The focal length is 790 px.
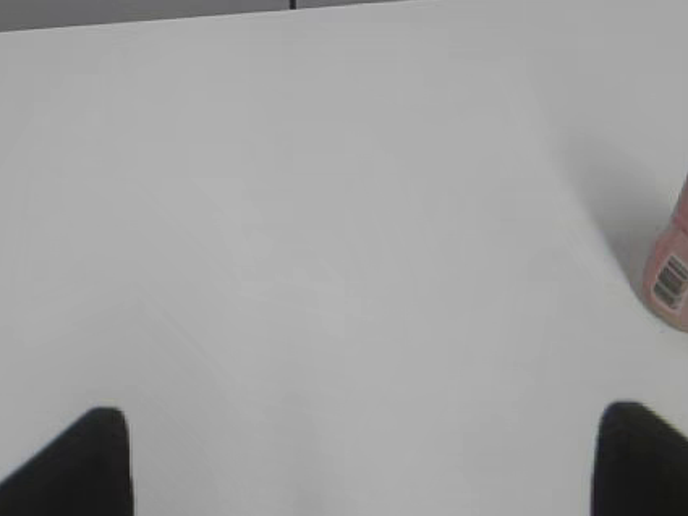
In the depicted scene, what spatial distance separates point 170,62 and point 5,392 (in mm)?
299

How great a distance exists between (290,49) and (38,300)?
0.942 feet

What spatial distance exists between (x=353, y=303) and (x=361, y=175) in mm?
108

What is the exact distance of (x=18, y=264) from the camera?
446 millimetres

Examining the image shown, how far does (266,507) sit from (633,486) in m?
0.27

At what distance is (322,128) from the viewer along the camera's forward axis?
1.769 ft

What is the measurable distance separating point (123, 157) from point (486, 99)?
0.836 ft

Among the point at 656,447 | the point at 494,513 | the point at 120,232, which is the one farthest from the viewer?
the point at 120,232

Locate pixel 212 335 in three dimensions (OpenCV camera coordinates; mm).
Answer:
(-68, 40, 412)

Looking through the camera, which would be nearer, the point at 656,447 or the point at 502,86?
the point at 656,447

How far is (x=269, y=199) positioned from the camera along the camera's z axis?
48.7 centimetres

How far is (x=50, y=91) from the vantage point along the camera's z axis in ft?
1.86

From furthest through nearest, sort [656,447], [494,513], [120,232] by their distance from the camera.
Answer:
1. [120,232]
2. [494,513]
3. [656,447]

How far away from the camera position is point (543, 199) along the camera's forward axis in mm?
490

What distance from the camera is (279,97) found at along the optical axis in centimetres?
56.5

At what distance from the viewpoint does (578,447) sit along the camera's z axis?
1.211 ft

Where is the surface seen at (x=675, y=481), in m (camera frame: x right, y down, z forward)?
(0.038, 0.025, 0.092)

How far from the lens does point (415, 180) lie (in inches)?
19.75

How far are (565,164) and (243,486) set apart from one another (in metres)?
0.30

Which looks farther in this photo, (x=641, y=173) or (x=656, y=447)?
(x=641, y=173)

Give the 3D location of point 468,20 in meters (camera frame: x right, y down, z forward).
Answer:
(0.102, -0.195, 0.647)

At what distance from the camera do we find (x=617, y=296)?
43.4cm

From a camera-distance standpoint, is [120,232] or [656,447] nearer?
[656,447]
